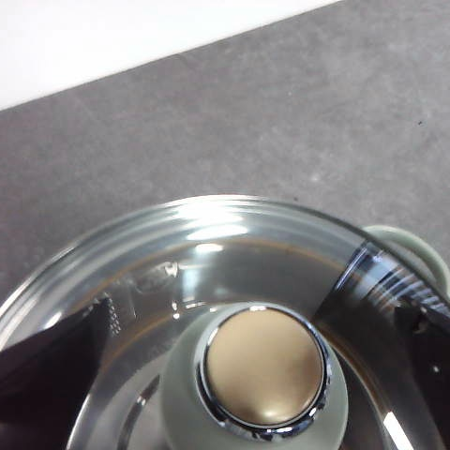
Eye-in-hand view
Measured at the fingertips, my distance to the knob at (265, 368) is 1 in.
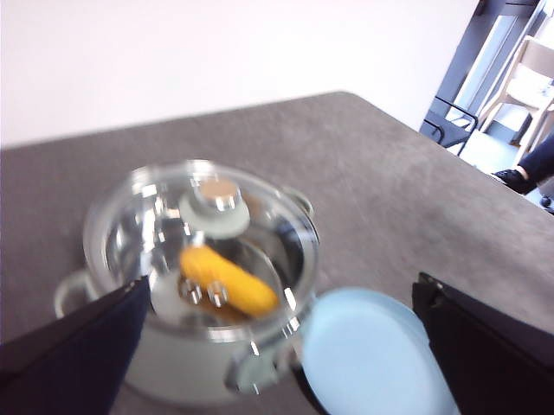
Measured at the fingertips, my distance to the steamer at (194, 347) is 9 in.
